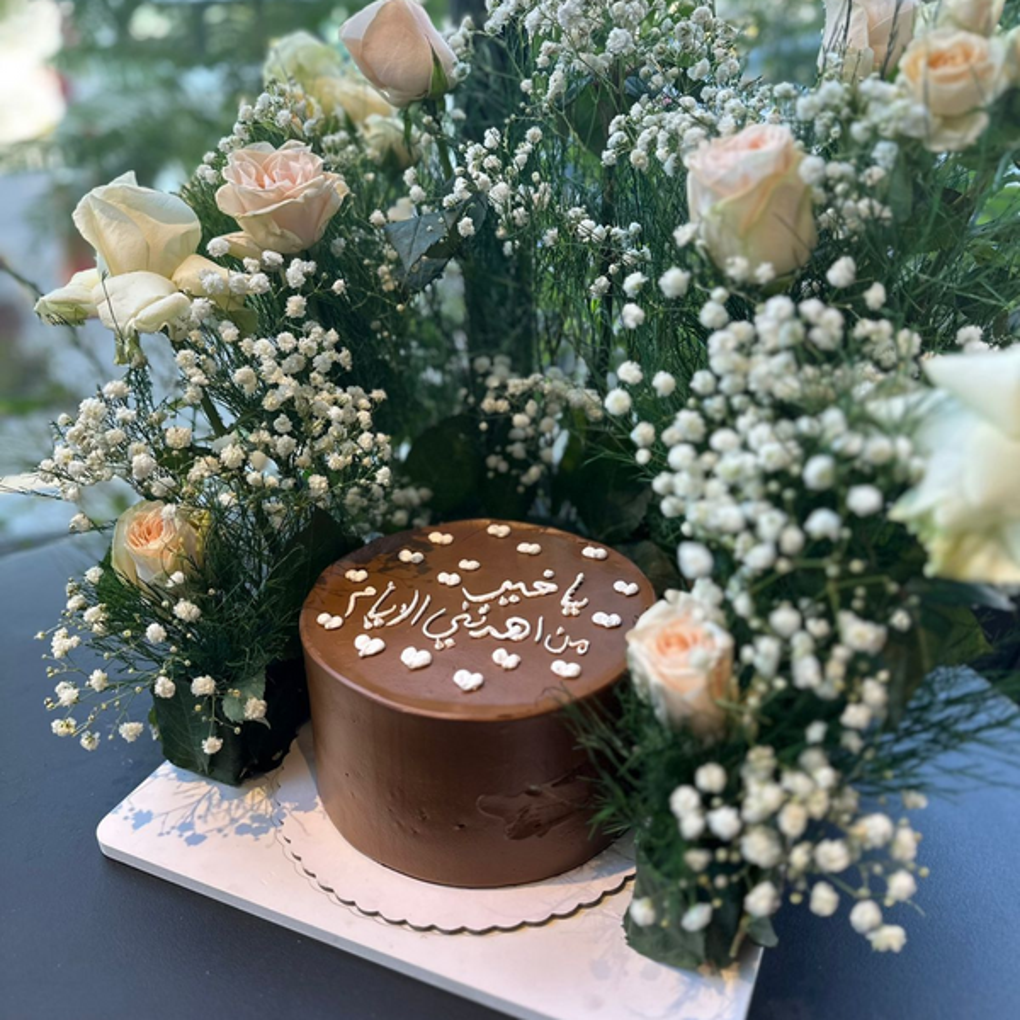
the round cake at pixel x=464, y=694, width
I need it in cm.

Something like 16.1cm.

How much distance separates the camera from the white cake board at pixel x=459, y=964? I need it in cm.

58.3cm.

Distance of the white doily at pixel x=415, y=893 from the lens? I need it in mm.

Roughly 612mm.

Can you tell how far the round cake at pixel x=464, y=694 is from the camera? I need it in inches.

Estimated at 23.0in.

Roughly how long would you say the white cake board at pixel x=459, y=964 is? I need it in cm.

around 28.7cm

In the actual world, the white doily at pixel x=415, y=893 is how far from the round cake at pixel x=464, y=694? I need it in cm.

They're about 9.8cm apart.

